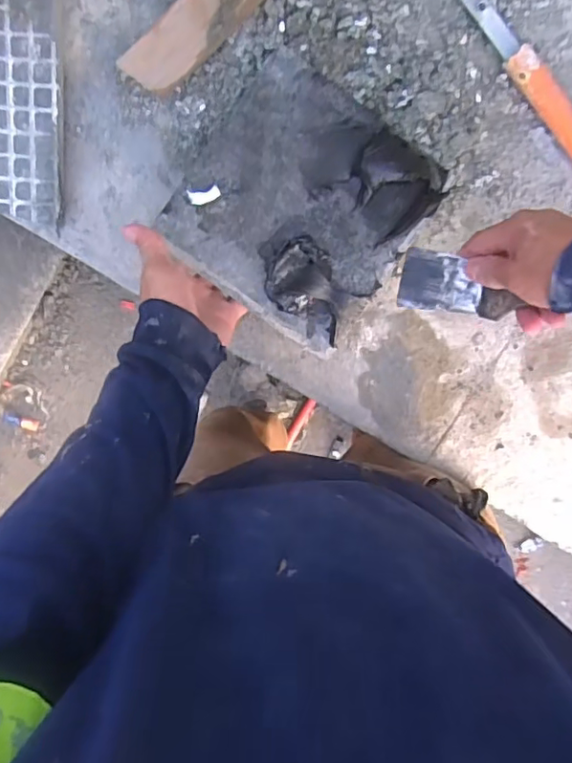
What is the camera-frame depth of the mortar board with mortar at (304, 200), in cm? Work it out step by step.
Edge pixels: (371, 109), (233, 298)
Real size parallel to the image plane ≈ 20.7 cm
Size in the image = sqrt((371 - 233)^2 + (298 - 109)^2) = 234 px
Focal length ≈ 580 px
Distance = focal length * real size / size in the image = 580 * 20.7 / 234 = 51.3 cm
